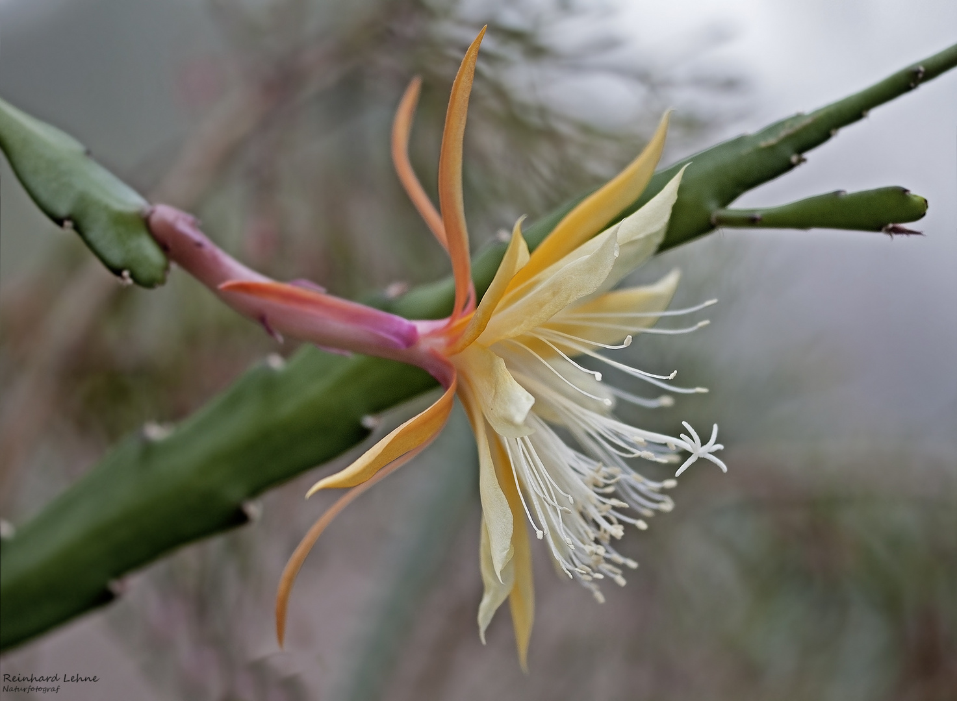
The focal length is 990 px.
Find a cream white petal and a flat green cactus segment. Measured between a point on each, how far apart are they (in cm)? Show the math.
Cream white petal: pixel (492, 502), depth ≈ 15.8 cm
Flat green cactus segment: pixel (833, 212), depth ≈ 16.2 cm
Gap across the image ≈ 7.3 cm
Depth gap = 16.2 - 15.8 = 0.4 cm
Straight-line distance = √(gap across the image² + depth gap²) = √(7.3² + 0.4²) = 7.3 cm
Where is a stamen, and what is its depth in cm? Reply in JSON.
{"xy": [644, 313], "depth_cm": 19.4}
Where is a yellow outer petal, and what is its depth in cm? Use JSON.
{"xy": [455, 176], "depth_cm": 15.7}
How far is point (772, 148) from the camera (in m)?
0.169
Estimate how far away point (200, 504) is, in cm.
20.9
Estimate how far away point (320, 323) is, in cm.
16.8
